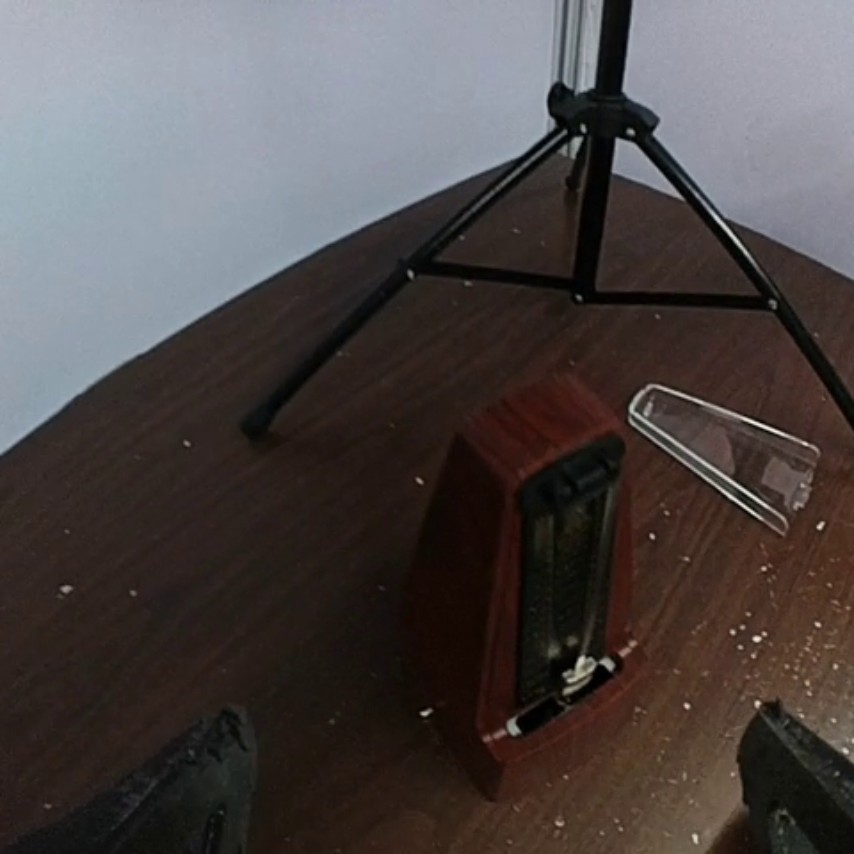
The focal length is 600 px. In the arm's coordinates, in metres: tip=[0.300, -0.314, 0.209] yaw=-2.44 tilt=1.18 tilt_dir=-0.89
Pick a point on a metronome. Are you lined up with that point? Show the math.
Metronome: pixel (523, 653)
Where the gripper would land if it went straight down: (483, 843)
Gap right in the image ≈ 0.011 m
Gap up in the image ≈ 0.053 m
Image right, in the arm's axes = (cos(yaw), sin(yaw)) = (cos(-2.44), sin(-2.44)) = (-0.764, -0.645)
Image up, in the arm's axes = (-sin(yaw), cos(yaw)) = (0.645, -0.764)
Move = gap right × image right + gap up × image up = 0.011 × (-0.764, -0.645) + 0.053 × (0.645, -0.764) = (0.026, -0.048) m
New position = tip + move = (0.300, -0.314) + (0.026, -0.048) = (0.326, -0.362) m
Length of the move = √(0.026² + (-0.048)²) = 0.055 m
Lined up (within 0.02 m)? 0.055 ≥ 0.02, so no
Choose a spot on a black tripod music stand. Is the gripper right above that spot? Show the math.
Black tripod music stand: pixel (600, 114)
Where the gripper would land if it went straight down: (483, 843)
Gap right in the image ≈ 0.066 m
Gap up in the image ≈ 0.360 m
Image right, in the arm's axes = (cos(yaw), sin(yaw)) = (cos(-2.44), sin(-2.44)) = (-0.764, -0.645)
Image up, in the arm's axes = (-sin(yaw), cos(yaw)) = (0.645, -0.764)
Move = gap right × image right + gap up × image up = 0.066 × (-0.764, -0.645) + 0.360 × (0.645, -0.764) = (0.182, -0.318) m
New position = tip + move = (0.300, -0.314) + (0.182, -0.318) = (0.482, -0.632) m
Length of the move = √(0.182² + (-0.318)²) = 0.366 m
Lined up (within 0.02 m)? 0.366 ≥ 0.02, so no
